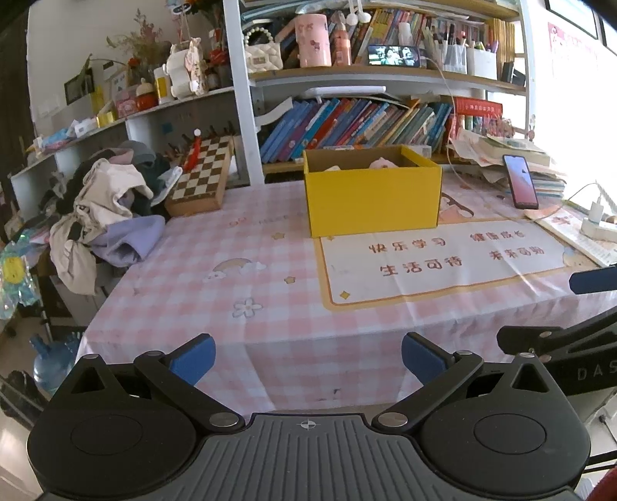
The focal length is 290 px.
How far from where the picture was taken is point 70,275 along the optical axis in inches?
21.44

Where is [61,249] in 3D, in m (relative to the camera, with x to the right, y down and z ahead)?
(-0.618, -0.041, 0.520)

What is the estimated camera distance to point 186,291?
40.5 cm

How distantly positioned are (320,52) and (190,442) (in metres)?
0.823

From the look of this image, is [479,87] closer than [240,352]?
No

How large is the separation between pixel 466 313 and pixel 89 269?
779mm

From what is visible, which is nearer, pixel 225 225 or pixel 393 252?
pixel 393 252

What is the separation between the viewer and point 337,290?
378 mm

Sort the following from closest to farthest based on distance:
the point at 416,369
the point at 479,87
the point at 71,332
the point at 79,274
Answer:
the point at 416,369 → the point at 79,274 → the point at 479,87 → the point at 71,332

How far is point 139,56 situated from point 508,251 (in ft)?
3.960

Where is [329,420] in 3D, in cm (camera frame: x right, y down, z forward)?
(0.5, 3.6, 6.0)

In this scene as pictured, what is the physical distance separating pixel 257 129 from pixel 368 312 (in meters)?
0.675

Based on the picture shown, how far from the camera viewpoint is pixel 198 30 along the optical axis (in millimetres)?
666

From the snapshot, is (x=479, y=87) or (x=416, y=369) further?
(x=479, y=87)

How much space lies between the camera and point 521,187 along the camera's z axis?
1.844ft

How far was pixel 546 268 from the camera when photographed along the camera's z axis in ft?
1.187

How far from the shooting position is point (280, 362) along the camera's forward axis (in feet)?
1.094

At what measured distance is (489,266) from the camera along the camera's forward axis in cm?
38.5

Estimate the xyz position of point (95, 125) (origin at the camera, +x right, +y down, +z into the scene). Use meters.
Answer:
(-0.744, -0.489, 0.706)

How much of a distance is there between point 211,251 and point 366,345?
327mm

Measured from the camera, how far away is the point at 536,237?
1.457 feet

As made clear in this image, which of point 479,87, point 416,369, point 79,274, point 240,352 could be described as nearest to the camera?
point 416,369

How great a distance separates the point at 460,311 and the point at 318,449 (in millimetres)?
324
